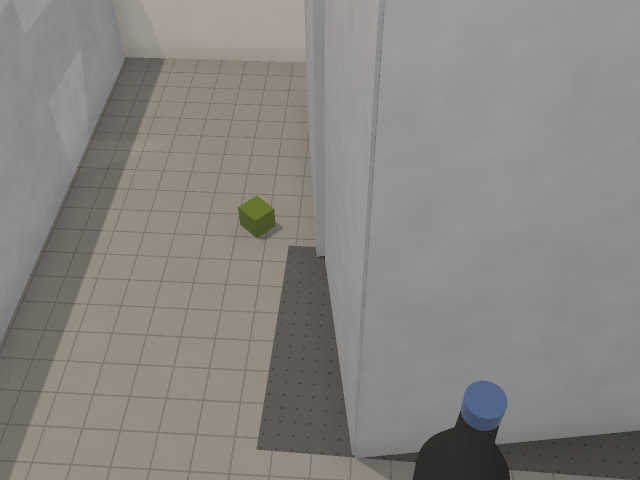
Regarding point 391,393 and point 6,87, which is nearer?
point 391,393

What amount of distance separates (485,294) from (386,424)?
21.8 centimetres

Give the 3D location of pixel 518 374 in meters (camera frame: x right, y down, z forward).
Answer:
(0.191, 0.130, 0.690)

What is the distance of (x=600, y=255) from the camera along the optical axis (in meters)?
0.567

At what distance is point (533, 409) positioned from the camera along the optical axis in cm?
74.6

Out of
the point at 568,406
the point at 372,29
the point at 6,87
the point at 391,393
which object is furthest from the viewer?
the point at 6,87

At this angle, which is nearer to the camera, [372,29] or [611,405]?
[372,29]

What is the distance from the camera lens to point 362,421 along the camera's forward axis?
0.728 metres

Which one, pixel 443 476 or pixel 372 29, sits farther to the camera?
pixel 443 476

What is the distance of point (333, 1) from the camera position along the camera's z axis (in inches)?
24.31

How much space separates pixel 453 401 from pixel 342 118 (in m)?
0.306

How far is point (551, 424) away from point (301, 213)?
0.455 m

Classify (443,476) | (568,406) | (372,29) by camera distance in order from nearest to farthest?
(372,29) → (443,476) → (568,406)

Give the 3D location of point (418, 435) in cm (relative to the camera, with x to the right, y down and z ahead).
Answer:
(10.5, 20.8, 76.3)

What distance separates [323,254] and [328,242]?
8.9 centimetres

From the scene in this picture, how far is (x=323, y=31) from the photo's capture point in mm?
729

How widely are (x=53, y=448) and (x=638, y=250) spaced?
25.08 inches

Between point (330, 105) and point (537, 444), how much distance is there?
43.8 cm

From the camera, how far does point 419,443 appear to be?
30.58 inches

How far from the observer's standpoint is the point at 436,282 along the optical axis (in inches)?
22.48

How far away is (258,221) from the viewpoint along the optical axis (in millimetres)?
990

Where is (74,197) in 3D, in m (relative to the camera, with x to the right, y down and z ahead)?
(-0.367, -0.064, 1.071)

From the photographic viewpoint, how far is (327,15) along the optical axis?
2.230 feet
